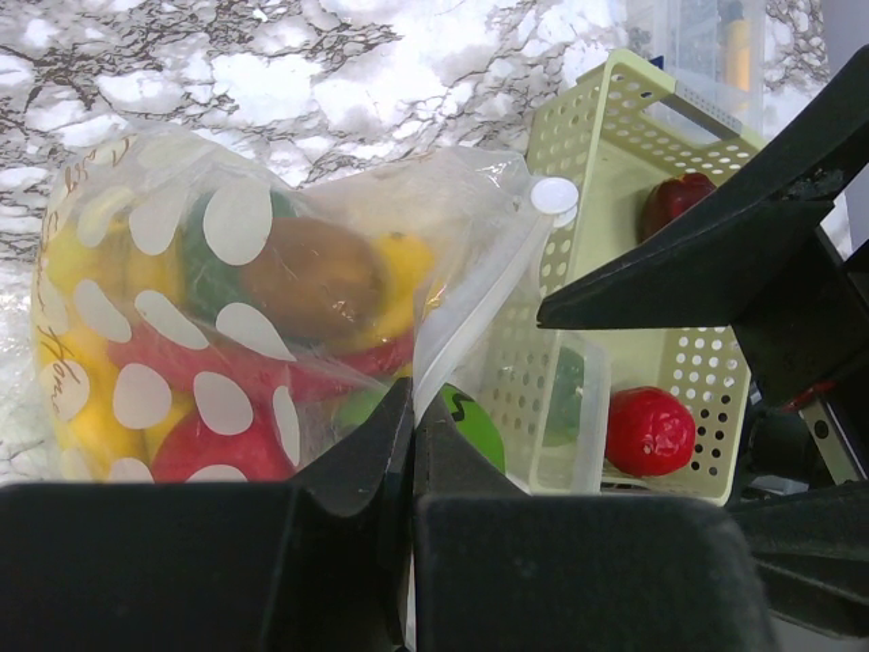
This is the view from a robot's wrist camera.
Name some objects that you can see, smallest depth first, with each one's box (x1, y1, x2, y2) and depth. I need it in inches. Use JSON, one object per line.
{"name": "green plastic basket", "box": [494, 50, 763, 504], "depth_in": 13.1}
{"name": "red toy fruit", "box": [606, 387, 697, 477], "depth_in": 15.7}
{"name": "clear plastic container", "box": [625, 0, 766, 143], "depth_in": 19.4}

